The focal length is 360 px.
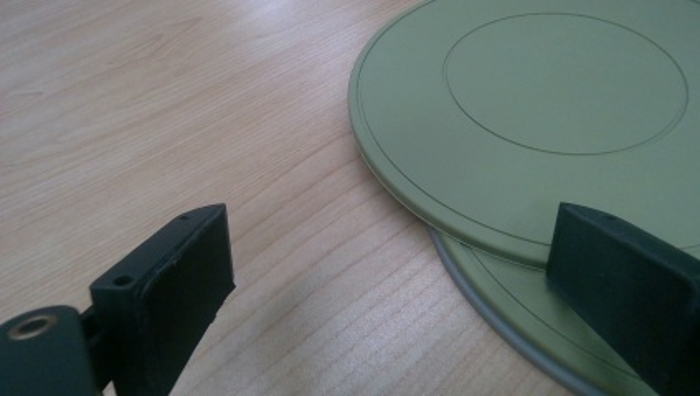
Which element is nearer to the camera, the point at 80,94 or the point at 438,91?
the point at 438,91

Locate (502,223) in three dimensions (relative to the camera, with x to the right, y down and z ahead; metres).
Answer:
(0.046, 0.008, 0.107)

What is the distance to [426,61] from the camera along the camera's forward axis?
0.142m

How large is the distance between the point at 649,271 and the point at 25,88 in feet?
0.945

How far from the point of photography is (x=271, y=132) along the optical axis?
0.520 feet

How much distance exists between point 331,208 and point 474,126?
5.8 centimetres

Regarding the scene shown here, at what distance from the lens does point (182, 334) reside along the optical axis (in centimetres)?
6.9

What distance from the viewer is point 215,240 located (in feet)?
0.265

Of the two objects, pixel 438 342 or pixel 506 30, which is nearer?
pixel 438 342

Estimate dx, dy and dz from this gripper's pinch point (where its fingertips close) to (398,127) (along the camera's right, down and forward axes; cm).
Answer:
(0.6, -3.0, 0.7)

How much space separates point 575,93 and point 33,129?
9.67 inches

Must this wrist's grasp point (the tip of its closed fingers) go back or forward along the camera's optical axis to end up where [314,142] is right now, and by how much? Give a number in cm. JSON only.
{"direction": "forward", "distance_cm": 4.0}

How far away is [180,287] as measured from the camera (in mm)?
68

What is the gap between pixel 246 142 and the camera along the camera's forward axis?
0.157 metres

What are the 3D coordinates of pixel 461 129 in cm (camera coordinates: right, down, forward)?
(3.7, -2.2, 11.8)

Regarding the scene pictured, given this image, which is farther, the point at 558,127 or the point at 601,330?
the point at 558,127

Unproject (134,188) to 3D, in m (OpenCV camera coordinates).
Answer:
(-0.090, -0.004, 0.150)

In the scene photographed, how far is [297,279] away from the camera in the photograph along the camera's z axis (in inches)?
4.66

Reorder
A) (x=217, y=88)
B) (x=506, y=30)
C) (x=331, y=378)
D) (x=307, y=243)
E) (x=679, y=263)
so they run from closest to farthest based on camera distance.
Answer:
1. (x=679, y=263)
2. (x=331, y=378)
3. (x=307, y=243)
4. (x=506, y=30)
5. (x=217, y=88)

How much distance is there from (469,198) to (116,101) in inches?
7.21

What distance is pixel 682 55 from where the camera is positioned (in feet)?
0.439

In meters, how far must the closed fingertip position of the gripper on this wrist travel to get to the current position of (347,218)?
0.020

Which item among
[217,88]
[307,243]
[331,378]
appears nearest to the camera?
[331,378]

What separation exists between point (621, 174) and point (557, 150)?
0.82 inches

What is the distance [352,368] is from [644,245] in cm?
7.6

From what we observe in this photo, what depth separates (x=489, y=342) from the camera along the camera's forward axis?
0.331 feet

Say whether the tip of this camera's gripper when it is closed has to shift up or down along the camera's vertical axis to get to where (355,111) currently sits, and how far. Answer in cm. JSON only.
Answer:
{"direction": "up", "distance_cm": 3.8}
